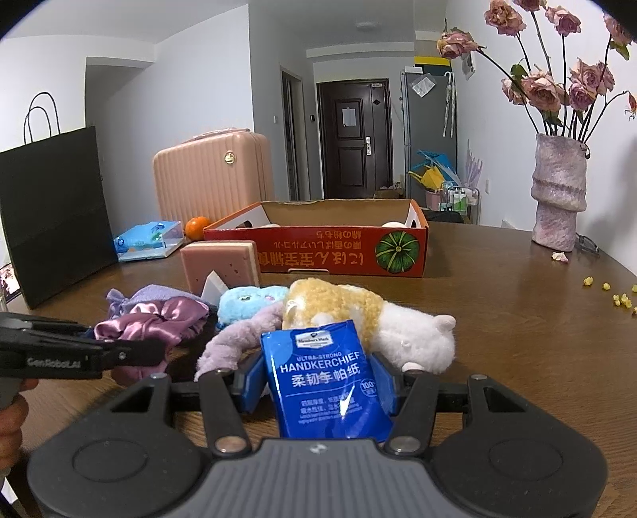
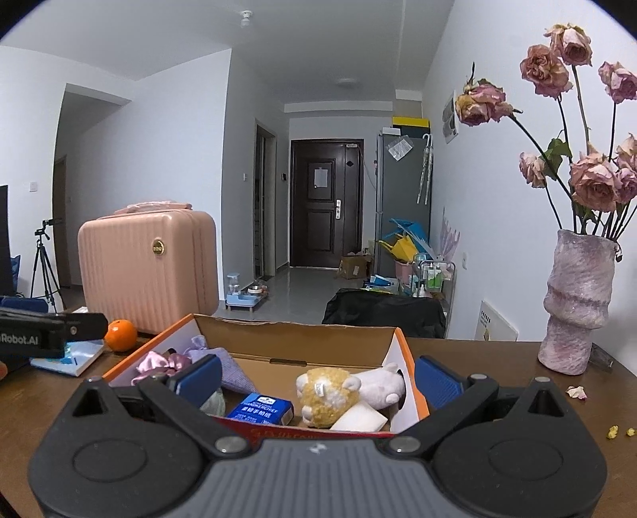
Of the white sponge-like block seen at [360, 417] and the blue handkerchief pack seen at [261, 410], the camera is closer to the white sponge-like block.
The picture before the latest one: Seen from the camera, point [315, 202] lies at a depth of 0.59 metres.
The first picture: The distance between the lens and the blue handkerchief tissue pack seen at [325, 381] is 0.12 metres.
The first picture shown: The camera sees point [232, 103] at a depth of 2.45 metres.
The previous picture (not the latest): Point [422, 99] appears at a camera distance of 2.38 metres.
